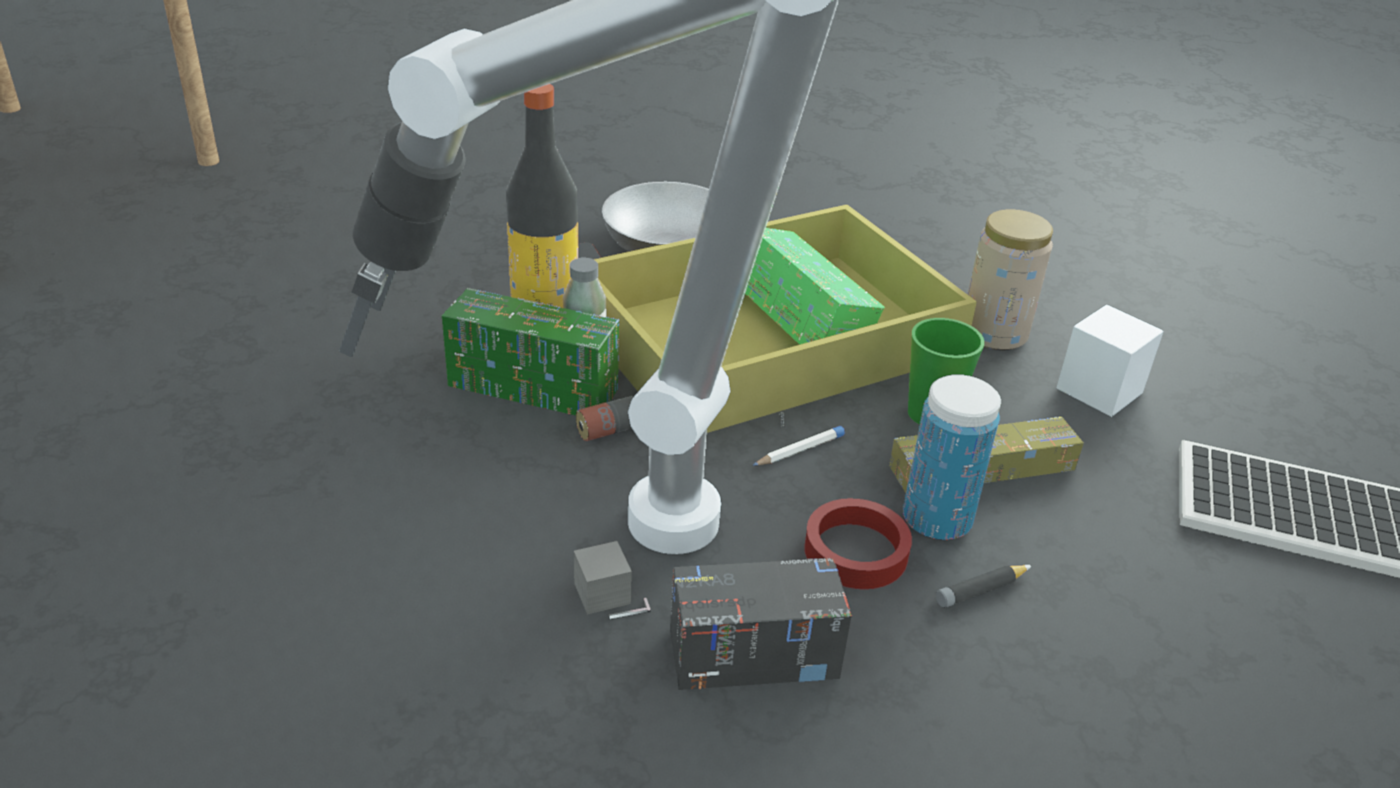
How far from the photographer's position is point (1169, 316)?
4.851 feet

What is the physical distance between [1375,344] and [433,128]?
3.868 ft

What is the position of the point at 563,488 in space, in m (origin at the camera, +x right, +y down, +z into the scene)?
(-0.134, 0.093, 1.152)

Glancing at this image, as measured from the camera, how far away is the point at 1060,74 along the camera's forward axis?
2.158m

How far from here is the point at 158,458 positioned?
1157mm

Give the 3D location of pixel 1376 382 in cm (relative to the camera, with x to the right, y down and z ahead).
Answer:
(79.5, -1.4, 138.1)

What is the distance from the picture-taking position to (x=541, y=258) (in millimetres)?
1265

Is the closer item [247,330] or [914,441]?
[914,441]

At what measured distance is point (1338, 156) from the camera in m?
1.918

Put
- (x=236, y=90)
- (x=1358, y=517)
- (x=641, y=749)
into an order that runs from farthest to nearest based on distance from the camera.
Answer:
(x=236, y=90), (x=1358, y=517), (x=641, y=749)

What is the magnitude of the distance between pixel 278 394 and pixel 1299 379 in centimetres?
115.9

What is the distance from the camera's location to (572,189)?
1.250m

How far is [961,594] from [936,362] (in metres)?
0.265

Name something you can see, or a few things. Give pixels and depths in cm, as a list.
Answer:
- jar (951, 457): 105.6 cm
- bowl (654, 214): 159.1 cm

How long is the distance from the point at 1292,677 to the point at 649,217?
0.950m

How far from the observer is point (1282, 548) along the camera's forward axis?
1132mm

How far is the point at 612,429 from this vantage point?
1208mm

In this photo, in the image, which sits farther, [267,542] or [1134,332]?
[1134,332]
